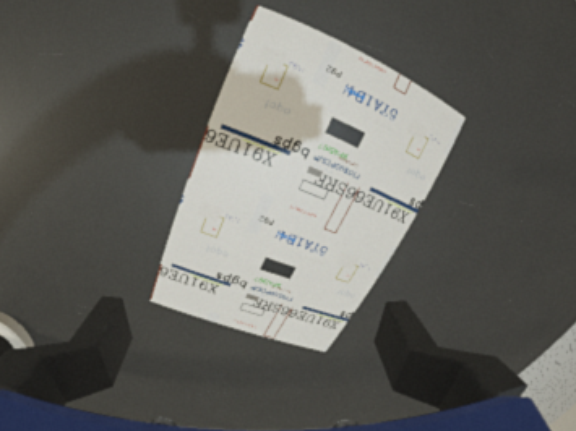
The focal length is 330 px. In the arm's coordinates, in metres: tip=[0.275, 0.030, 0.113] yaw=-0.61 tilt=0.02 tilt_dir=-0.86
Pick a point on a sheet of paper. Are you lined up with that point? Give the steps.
Sheet of paper: pixel (300, 185)
Spot straight below the gripper: (250, 173)
Offset right in the image ≈ 0.043 m
Offset up in the image ≈ -0.010 m
Image right, in the arm's axes = (cos(yaw), sin(yaw)) = (cos(-0.61), sin(-0.61)) = (0.820, -0.573)
Image up, in the arm's axes = (-sin(yaw), cos(yaw)) = (0.573, 0.820)
Move = offset right × image right + offset up × image up = 0.043 × (0.820, -0.573) + (-0.010) × (0.573, 0.820) = (0.030, -0.033) m
Goal = tip + move = (0.275, 0.030) + (0.030, -0.033) = (0.305, -0.003) m
Distance to move = √(0.030² + (-0.033)²) = 0.045 m
Lined up (within 0.02 m)? 0.045 ≥ 0.02, so no
